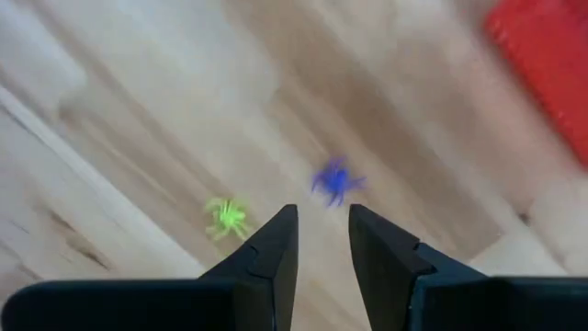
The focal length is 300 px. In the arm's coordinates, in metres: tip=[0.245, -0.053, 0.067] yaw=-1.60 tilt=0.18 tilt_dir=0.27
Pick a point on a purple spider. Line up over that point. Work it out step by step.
Purple spider: at (335, 180)
Spot straight below the gripper: (322, 171)
Offset right in the image ≈ 0.008 m
Offset up in the image ≈ -0.006 m
Image right, in the arm's axes = (cos(yaw), sin(yaw)) = (cos(-1.60), sin(-1.60)) = (-0.029, -1.000)
Image up, in the arm's axes = (-sin(yaw), cos(yaw)) = (1.000, -0.029)
Move = offset right * image right + offset up * image up = 0.008 * (-0.029, -1.000) + (-0.006) * (1.000, -0.029) = (-0.006, -0.008) m
New position = tip + move = (0.245, -0.053) + (-0.006, -0.008) = (0.239, -0.061) m
Length of the move = sqrt((-0.006)^2 + (-0.008)^2) = 0.010 m
Lined up already (within 0.02 m)? 0.010 < 0.02, so yes
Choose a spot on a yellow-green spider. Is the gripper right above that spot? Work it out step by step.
Yellow-green spider: at (225, 218)
Spot straight below the gripper: (322, 171)
Offset right in the image ≈ -0.064 m
Offset up in the image ≈ -0.033 m
Image right, in the arm's axes = (cos(yaw), sin(yaw)) = (cos(-1.60), sin(-1.60)) = (-0.029, -1.000)
Image up, in the arm's axes = (-sin(yaw), cos(yaw)) = (1.000, -0.029)
Move = offset right * image right + offset up * image up = -0.064 * (-0.029, -1.000) + (-0.033) * (1.000, -0.029) = (-0.031, 0.065) m
New position = tip + move = (0.245, -0.053) + (-0.031, 0.065) = (0.214, 0.012) m
Length of the move = sqrt((-0.031)^2 + 0.065^2) = 0.072 m
Lined up (within 0.02 m)? 0.072 >= 0.02, so no
